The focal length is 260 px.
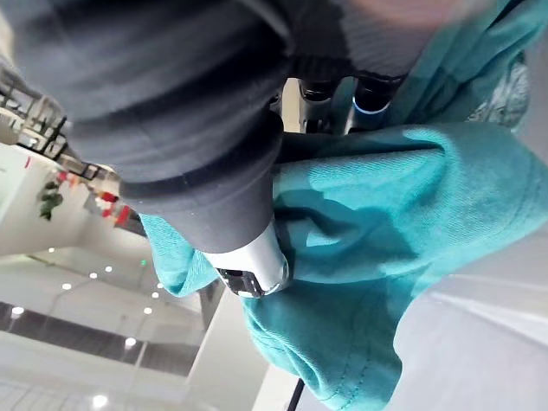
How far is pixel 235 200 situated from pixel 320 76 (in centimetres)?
5.0

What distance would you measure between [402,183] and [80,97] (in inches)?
3.57

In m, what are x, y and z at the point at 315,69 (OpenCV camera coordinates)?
(0.012, -0.041, 0.080)

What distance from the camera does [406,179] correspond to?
3.52 inches

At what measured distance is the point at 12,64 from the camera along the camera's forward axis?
0.04 metres

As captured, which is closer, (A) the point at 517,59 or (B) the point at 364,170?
(B) the point at 364,170

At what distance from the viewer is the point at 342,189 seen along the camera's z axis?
90 mm

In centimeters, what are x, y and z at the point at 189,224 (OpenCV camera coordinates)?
(-2.2, 0.5, 6.8)

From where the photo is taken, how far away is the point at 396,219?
3.95 inches

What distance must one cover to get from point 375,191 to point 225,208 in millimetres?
54

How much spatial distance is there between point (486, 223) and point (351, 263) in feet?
0.16

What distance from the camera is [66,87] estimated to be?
0.04 metres

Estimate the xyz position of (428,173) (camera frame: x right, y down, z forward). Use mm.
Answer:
(52, -11, 90)

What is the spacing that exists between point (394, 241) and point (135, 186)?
0.09 metres

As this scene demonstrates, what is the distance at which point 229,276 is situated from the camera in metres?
0.09

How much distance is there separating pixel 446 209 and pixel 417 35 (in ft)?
0.18

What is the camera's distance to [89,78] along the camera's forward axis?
0.04 m

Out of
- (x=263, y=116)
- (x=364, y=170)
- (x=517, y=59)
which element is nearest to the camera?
(x=263, y=116)

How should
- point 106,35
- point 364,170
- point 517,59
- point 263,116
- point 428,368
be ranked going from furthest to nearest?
point 428,368 → point 517,59 → point 364,170 → point 263,116 → point 106,35

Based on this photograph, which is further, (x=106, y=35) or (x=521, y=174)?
(x=521, y=174)

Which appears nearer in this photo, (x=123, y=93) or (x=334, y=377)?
(x=123, y=93)

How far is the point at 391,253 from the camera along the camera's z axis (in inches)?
3.97

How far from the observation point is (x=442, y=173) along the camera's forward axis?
90 millimetres
